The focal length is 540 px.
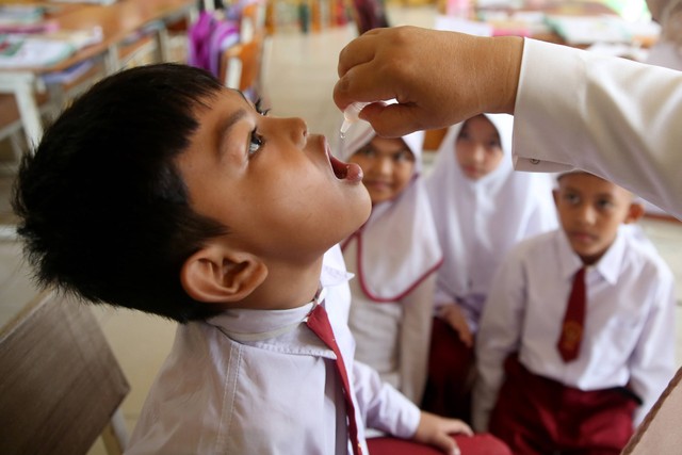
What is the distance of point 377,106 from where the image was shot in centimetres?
61

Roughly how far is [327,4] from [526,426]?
5.78 meters

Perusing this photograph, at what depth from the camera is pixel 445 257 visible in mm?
1787

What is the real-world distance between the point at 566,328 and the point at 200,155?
1090mm

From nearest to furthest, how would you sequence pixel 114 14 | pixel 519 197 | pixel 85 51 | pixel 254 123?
pixel 254 123, pixel 519 197, pixel 85 51, pixel 114 14

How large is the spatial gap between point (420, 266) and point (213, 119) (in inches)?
37.7

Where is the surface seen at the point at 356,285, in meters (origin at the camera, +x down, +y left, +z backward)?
(0.16, -0.04, -1.49)

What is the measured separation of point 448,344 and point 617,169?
114 cm

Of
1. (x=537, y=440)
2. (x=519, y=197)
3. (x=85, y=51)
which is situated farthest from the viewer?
(x=85, y=51)

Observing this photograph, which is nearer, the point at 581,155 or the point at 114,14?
the point at 581,155

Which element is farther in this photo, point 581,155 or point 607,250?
point 607,250

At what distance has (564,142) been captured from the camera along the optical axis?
53cm

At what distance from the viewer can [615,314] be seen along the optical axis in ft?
4.29

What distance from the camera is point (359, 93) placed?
0.55m

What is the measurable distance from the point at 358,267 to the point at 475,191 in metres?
0.53

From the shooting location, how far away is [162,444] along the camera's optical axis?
642 mm

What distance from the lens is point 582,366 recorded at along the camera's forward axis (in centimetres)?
132

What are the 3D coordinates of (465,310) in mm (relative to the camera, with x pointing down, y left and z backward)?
(268, -400, -1740)

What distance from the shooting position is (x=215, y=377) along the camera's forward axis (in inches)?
26.0

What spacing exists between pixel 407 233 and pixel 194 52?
1509 millimetres

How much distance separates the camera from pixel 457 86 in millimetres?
511

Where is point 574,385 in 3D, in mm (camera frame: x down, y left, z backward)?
(383, -568, -1311)

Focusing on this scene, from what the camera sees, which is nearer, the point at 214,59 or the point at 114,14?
the point at 214,59
